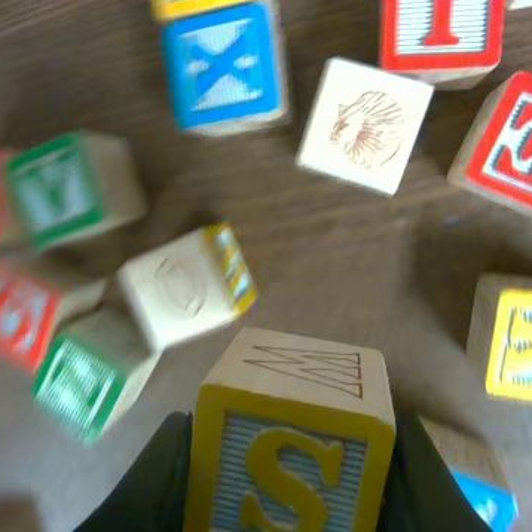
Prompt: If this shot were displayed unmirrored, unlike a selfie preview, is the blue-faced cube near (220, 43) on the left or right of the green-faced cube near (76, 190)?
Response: Right

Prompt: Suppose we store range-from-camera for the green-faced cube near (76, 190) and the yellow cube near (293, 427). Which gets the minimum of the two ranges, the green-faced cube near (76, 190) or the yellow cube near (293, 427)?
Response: The yellow cube

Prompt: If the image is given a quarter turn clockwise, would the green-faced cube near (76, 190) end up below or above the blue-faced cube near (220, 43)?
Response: Above

